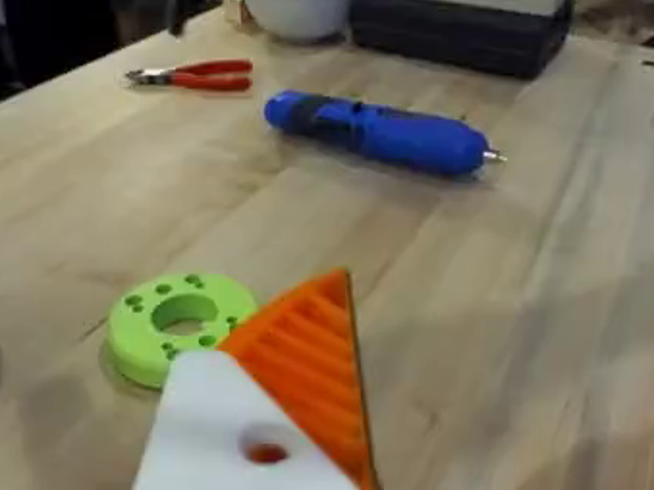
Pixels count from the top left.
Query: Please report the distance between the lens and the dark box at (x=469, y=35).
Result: 0.787 m from the camera.
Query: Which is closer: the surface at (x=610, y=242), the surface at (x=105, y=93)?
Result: the surface at (x=610, y=242)
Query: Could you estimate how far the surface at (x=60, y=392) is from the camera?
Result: Close to 0.390 m.
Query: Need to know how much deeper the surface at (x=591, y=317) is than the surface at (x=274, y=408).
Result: Something like 0.303 m.
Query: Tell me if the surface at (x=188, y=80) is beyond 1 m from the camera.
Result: No
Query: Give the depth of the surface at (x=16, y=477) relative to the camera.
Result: I'd say 0.344 m.
